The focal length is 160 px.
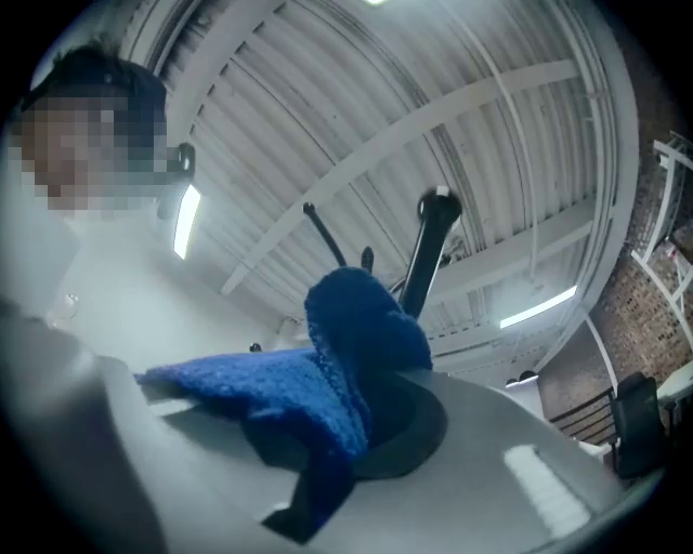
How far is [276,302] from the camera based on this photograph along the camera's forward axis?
3051 millimetres

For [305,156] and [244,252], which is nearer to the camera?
[305,156]

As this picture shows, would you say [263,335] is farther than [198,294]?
Yes

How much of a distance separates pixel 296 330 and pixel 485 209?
12.237ft

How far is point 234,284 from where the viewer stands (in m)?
2.251

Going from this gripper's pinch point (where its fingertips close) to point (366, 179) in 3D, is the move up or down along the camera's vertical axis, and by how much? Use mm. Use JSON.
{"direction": "up", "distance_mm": 903}

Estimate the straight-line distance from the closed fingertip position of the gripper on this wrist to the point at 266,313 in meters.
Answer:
3.572

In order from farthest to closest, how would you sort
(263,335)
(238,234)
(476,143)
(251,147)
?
(263,335), (238,234), (251,147), (476,143)

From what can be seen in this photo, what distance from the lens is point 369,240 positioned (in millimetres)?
1805

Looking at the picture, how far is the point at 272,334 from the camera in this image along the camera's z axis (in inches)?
120.81

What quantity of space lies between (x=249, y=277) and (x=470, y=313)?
12.927 feet

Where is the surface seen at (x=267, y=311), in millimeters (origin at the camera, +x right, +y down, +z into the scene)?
(-1715, 801, 3167)

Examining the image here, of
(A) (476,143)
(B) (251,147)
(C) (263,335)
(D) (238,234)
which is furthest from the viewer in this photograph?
(C) (263,335)

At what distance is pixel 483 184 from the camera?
3.803ft

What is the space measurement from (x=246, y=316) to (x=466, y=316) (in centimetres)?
408.9

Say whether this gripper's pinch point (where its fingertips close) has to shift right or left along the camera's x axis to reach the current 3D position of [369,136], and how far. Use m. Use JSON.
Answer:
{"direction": "right", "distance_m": 0.170}

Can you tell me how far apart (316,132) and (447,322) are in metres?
3.406

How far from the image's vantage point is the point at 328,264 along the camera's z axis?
2.143 m

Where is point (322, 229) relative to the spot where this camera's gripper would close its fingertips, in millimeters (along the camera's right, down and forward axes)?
(-40, -126, 161)

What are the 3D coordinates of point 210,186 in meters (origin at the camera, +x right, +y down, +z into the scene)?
(-1.718, -1.068, 1.509)

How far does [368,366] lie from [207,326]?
332.0 cm

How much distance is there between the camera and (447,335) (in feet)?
10.017

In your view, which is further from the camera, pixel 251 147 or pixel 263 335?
pixel 263 335

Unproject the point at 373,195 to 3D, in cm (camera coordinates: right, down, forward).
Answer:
(21.9, -73.4, 144.8)

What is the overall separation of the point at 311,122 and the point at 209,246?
245.2 centimetres

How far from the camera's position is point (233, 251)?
2.238 metres

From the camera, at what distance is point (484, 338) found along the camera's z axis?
2495 mm
